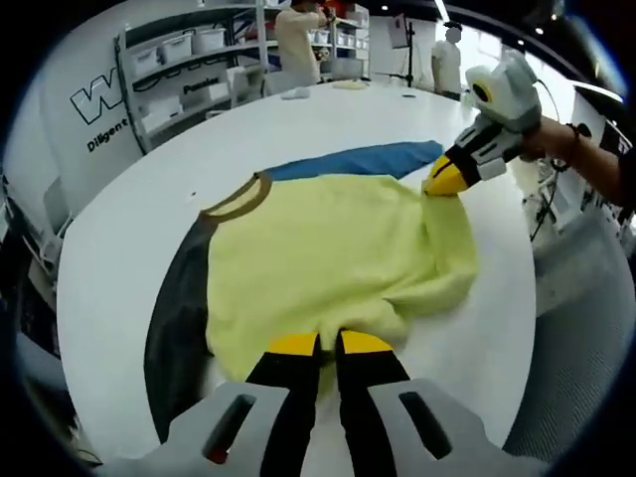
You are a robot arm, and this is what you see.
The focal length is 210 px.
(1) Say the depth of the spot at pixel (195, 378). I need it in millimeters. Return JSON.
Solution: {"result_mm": 135}
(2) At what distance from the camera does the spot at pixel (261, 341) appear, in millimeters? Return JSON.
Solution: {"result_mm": 173}
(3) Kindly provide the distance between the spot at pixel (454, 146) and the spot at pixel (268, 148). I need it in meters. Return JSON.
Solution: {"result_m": 0.39}
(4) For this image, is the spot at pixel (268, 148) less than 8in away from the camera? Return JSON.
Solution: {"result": false}
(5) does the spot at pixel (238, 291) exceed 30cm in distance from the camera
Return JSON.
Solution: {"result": false}
